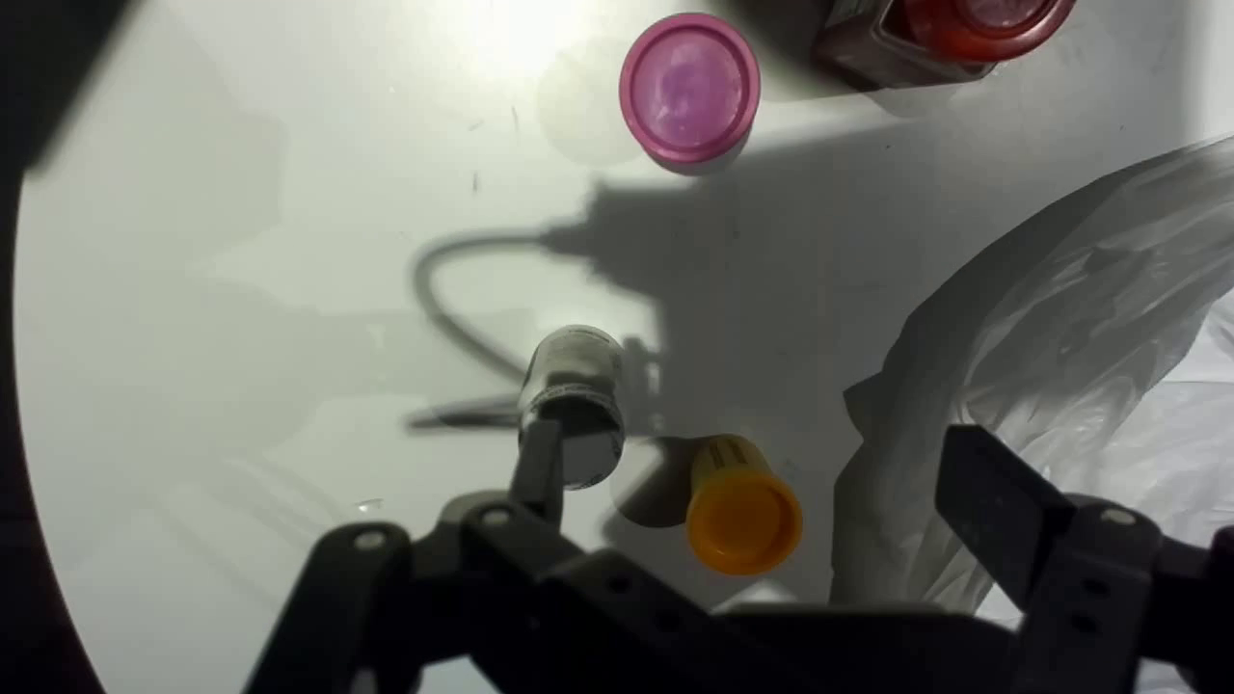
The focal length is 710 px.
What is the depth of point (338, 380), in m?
0.347
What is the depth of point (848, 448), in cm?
36.0
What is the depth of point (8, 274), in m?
0.330
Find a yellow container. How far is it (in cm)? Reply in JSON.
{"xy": [743, 517], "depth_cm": 31.3}
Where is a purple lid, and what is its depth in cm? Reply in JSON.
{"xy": [691, 66], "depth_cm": 24.8}
